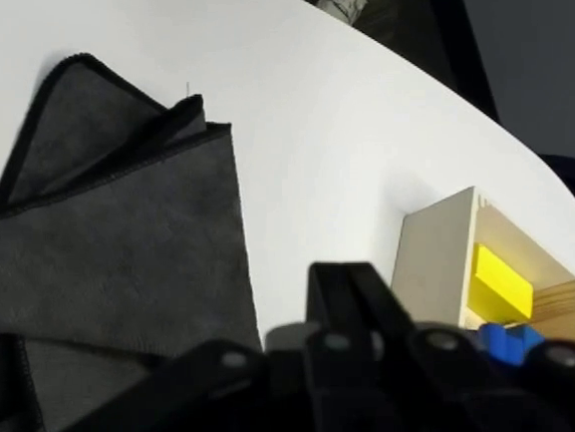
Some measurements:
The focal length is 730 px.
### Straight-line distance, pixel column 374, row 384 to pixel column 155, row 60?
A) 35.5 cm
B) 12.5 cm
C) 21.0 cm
A)

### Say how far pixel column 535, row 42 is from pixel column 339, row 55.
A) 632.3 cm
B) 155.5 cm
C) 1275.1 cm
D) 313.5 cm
B)

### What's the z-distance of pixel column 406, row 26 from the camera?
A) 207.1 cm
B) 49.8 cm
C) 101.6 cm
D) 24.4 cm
A)

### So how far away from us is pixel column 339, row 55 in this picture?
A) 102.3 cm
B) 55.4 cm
B)

